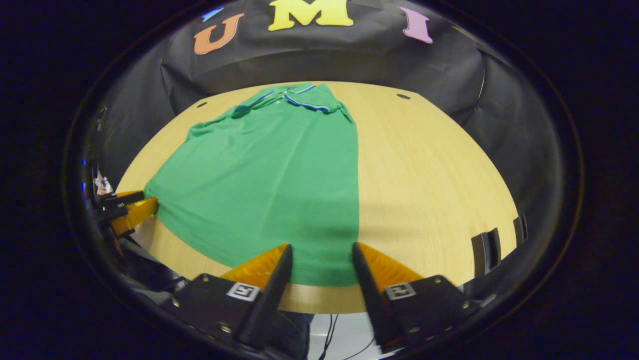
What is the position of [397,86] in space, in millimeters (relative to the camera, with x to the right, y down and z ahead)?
(351, -500, 537)

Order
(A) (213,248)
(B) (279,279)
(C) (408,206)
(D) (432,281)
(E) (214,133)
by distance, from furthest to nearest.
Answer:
(E) (214,133) > (C) (408,206) > (A) (213,248) > (B) (279,279) > (D) (432,281)

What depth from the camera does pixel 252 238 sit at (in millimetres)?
140

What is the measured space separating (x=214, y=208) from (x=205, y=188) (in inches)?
1.74

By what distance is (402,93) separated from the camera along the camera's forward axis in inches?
18.60

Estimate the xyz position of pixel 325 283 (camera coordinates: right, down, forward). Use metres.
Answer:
(0.005, 0.096, 0.112)

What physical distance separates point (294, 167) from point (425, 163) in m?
0.194

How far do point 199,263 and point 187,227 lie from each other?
5.6 centimetres

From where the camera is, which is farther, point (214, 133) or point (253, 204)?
point (214, 133)

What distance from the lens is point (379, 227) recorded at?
146 mm

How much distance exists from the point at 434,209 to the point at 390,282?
0.128 metres

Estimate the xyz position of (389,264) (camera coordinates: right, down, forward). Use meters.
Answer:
(0.051, 0.066, 0.095)

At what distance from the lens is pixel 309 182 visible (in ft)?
0.611

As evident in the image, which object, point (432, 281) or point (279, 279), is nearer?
point (432, 281)

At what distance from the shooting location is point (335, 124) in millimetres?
275

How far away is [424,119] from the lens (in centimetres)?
31.7

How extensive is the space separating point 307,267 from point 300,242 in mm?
28

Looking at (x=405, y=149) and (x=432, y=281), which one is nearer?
(x=432, y=281)

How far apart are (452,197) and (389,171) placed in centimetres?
10.4

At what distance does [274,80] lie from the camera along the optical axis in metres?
0.561

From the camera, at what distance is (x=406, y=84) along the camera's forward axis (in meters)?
0.515

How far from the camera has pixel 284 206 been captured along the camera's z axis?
165 mm

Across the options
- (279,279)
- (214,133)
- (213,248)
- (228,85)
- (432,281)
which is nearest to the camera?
(432,281)
